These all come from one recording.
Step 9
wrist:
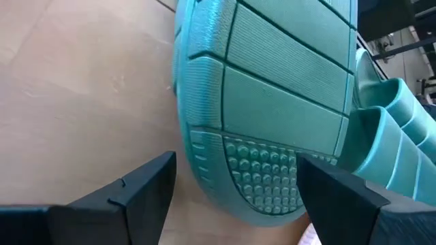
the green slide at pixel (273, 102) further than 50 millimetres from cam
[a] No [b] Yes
[b]

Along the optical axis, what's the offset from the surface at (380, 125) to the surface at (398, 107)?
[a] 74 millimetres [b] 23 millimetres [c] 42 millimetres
[c]

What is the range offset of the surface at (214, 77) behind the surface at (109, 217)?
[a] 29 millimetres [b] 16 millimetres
[a]

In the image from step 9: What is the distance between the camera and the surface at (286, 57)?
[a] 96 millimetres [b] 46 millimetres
[a]

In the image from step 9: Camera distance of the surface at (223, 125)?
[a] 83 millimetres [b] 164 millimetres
[a]

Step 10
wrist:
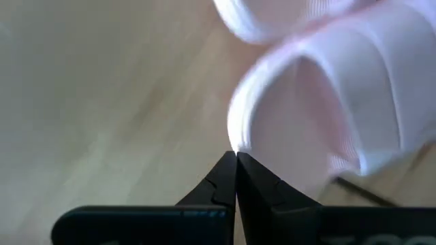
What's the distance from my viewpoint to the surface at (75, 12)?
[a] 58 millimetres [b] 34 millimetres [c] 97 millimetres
[c]

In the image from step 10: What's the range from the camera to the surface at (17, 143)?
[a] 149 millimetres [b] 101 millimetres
[b]

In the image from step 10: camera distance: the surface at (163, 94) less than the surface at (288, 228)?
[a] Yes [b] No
[b]

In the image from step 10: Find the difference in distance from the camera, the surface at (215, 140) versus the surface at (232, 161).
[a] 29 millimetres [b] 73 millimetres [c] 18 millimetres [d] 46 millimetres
[d]

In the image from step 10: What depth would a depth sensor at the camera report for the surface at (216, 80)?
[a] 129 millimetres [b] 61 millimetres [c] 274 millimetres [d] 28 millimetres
[a]

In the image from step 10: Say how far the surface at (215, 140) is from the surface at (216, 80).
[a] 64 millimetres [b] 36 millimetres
[b]

